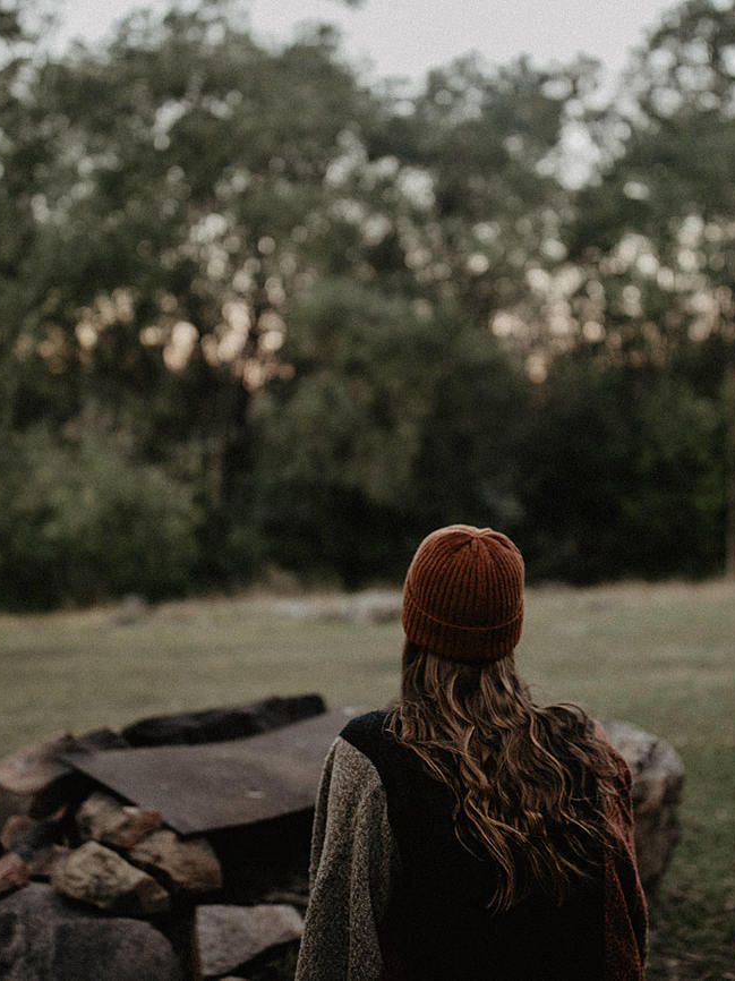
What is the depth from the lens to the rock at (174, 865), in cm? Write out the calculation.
Edge pixels: (147, 835), (222, 887)
Real size across the view: about 37.1 cm
Apparent size = sqrt((222 - 147)^2 + (887 - 835)^2) = 91 px
Focal length: about 950 px
Depth = focal length * real size / apparent size = 950 * 37.1 / 91 = 387.3 cm
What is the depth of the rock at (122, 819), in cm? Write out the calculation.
Edge pixels: (82, 802), (159, 829)
Real size across the view: about 33.7 cm
Apparent size = sqrt((159 - 82)^2 + (829 - 802)^2) = 82 px
Depth = focal length * real size / apparent size = 950 * 33.7 / 82 = 390.4 cm
